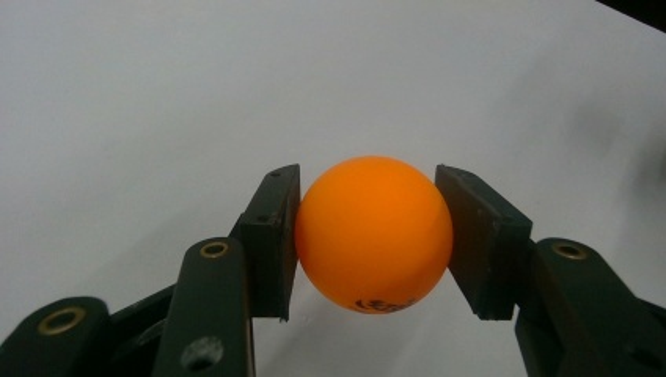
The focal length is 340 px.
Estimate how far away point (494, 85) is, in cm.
23.4
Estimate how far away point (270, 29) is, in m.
0.227
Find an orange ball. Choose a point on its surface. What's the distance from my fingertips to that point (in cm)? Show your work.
Where the fingertips would meet: at (363, 194), depth ≈ 11.2 cm
Orange ball: at (373, 236), depth ≈ 7.6 cm
Ahead = object depth - fingertip depth = 7.6 - 11.2 = -3.6 cm
Right of the fingertips ≈ -0.1 cm
Down from the fingertips ≈ 0.9 cm
Distance = √(ahead² + right² + down²) = √((-3.6)² + (-0.1)² + 0.9²) = 3.7 cm
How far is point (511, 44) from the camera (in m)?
0.263
